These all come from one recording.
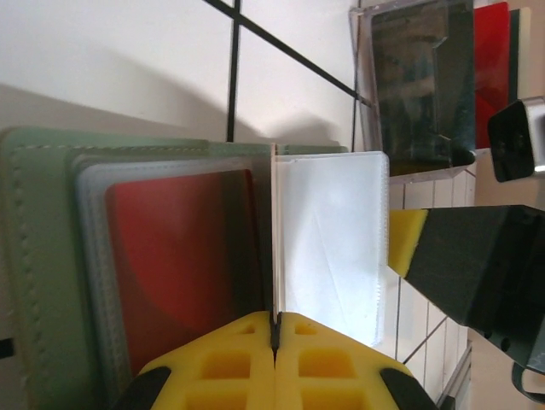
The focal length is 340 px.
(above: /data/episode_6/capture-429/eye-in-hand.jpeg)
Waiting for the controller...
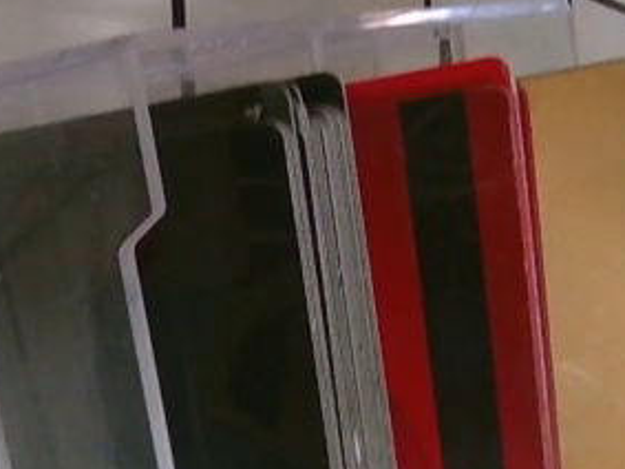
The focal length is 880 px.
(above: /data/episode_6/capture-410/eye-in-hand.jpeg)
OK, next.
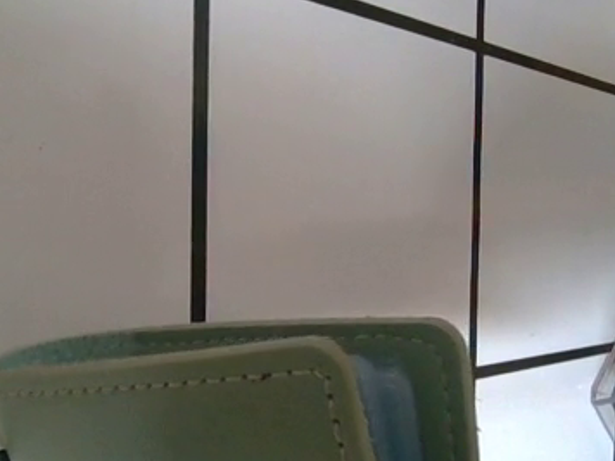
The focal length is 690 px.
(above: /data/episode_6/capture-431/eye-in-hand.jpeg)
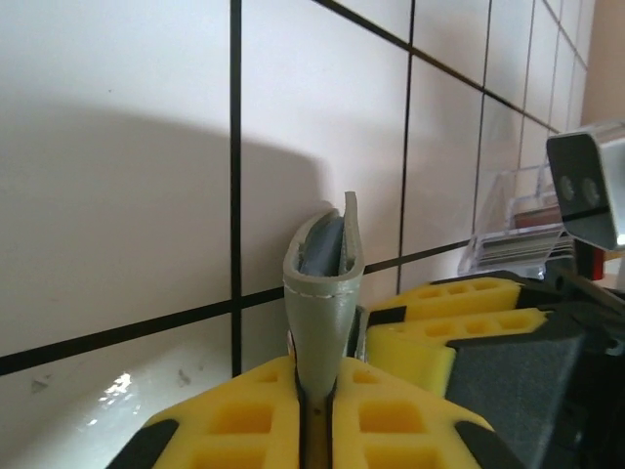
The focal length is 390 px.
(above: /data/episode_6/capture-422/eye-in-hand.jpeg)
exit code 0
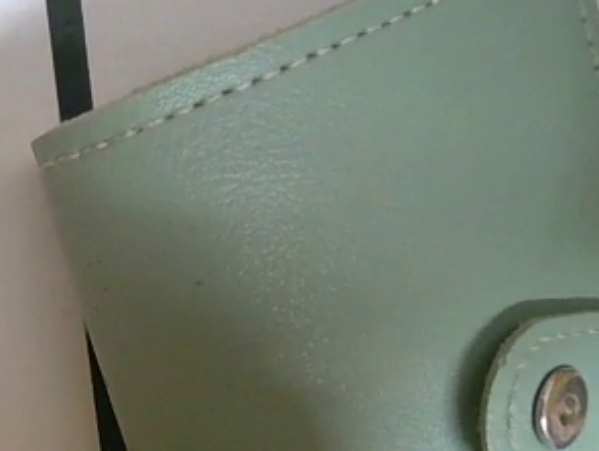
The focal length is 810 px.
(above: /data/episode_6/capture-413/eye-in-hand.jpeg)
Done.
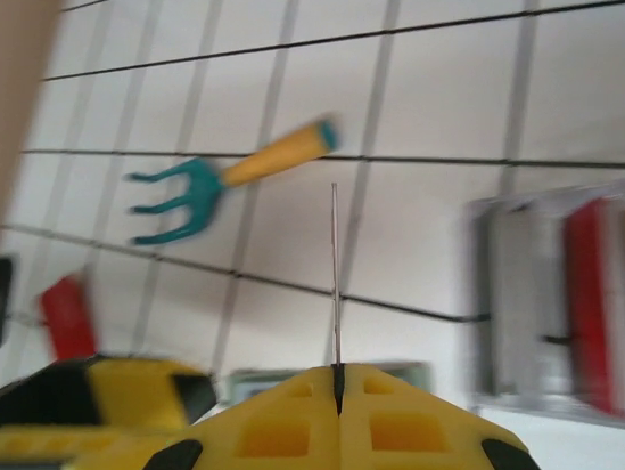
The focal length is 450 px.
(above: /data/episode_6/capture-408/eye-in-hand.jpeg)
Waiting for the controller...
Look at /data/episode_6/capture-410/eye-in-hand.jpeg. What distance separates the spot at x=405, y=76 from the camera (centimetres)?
16.1

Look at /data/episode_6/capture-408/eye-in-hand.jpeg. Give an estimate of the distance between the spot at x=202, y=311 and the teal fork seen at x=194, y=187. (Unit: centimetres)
10.8

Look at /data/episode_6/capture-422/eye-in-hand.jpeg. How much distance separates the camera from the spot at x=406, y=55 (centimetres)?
17.6

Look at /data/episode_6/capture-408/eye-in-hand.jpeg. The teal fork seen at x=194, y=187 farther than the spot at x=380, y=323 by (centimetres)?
10.6

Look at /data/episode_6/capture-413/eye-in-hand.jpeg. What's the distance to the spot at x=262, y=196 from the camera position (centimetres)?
8.4

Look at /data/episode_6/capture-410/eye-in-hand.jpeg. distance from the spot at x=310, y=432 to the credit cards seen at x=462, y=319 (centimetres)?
5.6

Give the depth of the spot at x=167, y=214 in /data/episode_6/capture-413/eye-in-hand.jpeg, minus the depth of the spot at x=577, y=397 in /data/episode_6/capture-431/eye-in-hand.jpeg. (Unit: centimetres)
-17.5

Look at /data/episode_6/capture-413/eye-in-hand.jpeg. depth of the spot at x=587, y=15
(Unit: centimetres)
10.1

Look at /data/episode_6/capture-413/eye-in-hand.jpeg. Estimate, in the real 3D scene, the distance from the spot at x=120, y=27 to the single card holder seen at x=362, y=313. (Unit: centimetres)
4.3

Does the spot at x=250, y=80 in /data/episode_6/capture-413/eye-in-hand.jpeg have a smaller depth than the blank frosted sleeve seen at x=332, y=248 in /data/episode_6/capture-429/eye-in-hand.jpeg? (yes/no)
Yes

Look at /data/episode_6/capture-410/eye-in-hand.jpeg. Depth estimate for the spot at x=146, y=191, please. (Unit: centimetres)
11.6

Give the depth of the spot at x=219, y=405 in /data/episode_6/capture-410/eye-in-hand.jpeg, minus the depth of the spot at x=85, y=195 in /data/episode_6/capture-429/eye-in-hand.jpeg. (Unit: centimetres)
4.1

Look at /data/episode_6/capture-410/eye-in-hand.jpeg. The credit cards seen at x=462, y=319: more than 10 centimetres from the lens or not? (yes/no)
Yes

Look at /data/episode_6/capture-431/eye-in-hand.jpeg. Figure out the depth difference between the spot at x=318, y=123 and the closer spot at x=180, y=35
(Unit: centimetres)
2.6

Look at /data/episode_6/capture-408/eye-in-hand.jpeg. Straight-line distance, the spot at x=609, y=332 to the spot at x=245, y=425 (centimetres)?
16.8

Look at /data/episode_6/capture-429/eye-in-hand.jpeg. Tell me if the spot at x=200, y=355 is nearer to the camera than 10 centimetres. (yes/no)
Yes

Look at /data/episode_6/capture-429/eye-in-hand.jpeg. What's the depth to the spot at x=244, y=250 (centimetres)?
12.0

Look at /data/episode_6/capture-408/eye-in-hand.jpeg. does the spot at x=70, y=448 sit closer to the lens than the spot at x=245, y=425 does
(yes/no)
No

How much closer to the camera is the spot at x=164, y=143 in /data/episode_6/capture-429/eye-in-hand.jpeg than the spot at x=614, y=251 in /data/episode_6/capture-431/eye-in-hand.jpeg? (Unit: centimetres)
17.6

